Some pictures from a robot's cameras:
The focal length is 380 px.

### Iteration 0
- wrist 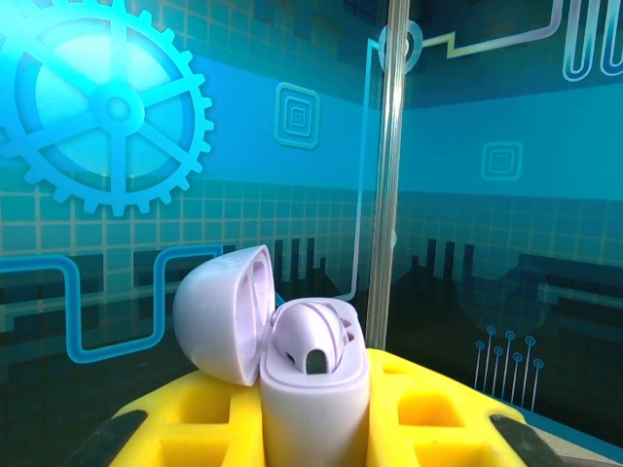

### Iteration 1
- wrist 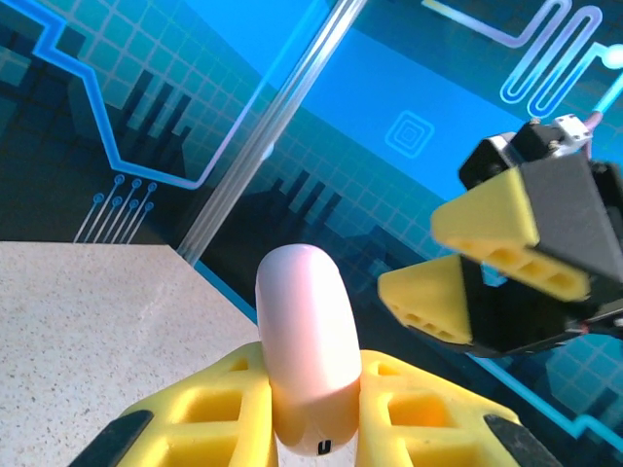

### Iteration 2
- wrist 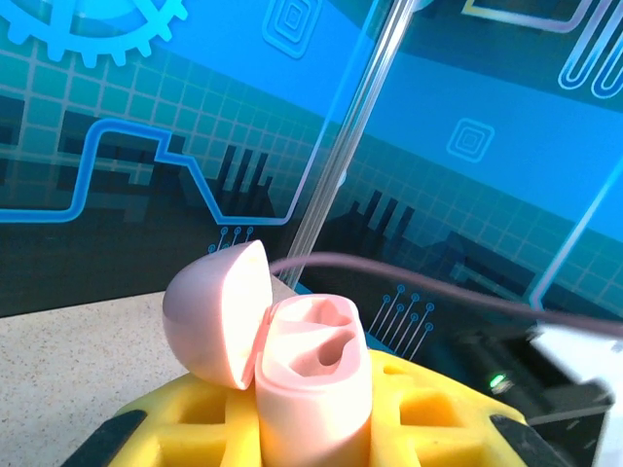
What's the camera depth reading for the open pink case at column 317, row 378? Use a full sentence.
The open pink case at column 317, row 378 appears at a camera distance of 6.0 cm.
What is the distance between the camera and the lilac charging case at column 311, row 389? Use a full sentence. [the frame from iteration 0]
The distance between the lens and the lilac charging case at column 311, row 389 is 6.1 cm.
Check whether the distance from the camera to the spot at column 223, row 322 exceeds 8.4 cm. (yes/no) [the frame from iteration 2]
No.
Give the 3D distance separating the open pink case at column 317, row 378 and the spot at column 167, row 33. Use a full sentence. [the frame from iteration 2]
The spot at column 167, row 33 lies at a distance from the open pink case at column 317, row 378 of about 56.1 cm.
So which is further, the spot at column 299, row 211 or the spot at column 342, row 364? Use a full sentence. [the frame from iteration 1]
Of the spot at column 299, row 211 and the spot at column 342, row 364, the more remote from the camera is the spot at column 299, row 211.
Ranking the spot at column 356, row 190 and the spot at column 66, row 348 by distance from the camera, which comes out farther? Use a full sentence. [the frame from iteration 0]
From the camera's viewpoint, the farther of the spot at column 356, row 190 and the spot at column 66, row 348 is the spot at column 356, row 190.
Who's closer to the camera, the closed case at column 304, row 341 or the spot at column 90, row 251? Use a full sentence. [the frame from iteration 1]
Of the closed case at column 304, row 341 and the spot at column 90, row 251, the camera is closer to the closed case at column 304, row 341.
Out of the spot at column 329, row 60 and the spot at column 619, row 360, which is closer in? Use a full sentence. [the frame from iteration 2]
For the spot at column 329, row 60 versus the spot at column 619, row 360, closer to the camera is the spot at column 619, row 360.
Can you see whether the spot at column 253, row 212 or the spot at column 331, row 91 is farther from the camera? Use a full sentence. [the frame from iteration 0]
Of the pair the spot at column 253, row 212 and the spot at column 331, row 91, the one farther out is the spot at column 331, row 91.
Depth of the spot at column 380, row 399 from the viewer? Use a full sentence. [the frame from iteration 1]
The spot at column 380, row 399 sits 6.8 cm from the camera.
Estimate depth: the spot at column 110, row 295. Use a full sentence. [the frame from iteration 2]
The photo places the spot at column 110, row 295 at a depth of 62.1 cm.
